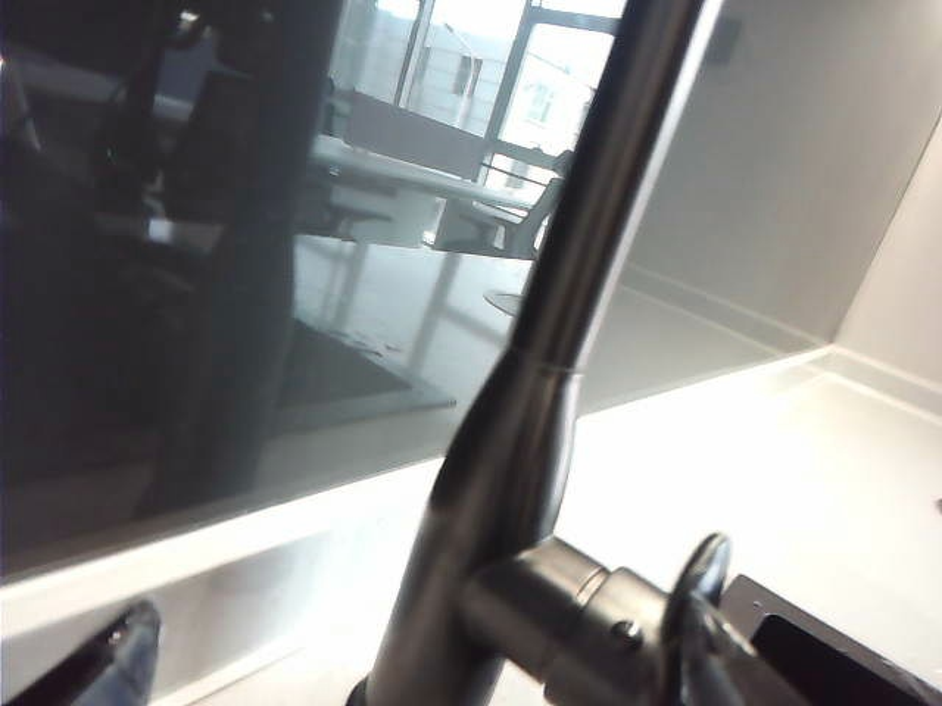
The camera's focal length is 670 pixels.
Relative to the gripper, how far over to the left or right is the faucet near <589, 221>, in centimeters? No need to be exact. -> Right by 4 centimeters.
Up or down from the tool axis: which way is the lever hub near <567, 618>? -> Down.
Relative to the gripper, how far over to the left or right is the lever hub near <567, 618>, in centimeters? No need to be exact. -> Right by 3 centimeters.
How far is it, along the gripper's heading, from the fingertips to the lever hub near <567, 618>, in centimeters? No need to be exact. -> 6 centimeters.
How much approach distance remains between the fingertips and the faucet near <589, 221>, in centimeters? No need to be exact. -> 11 centimeters.
